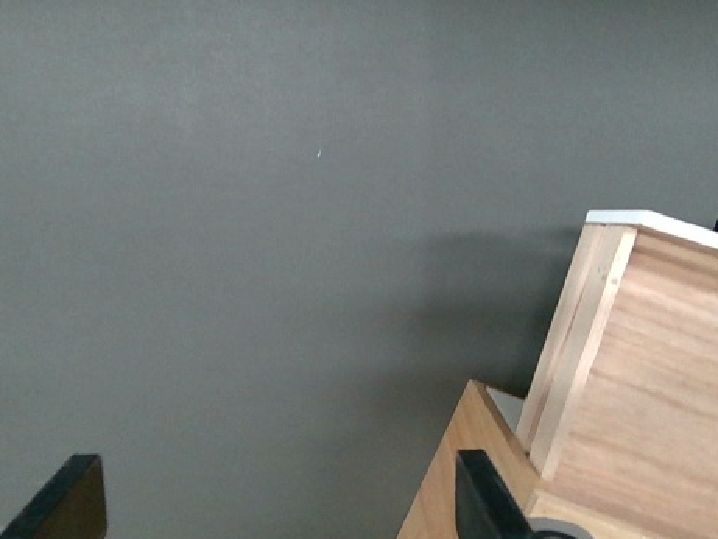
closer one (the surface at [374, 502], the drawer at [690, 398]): The drawer at [690, 398].
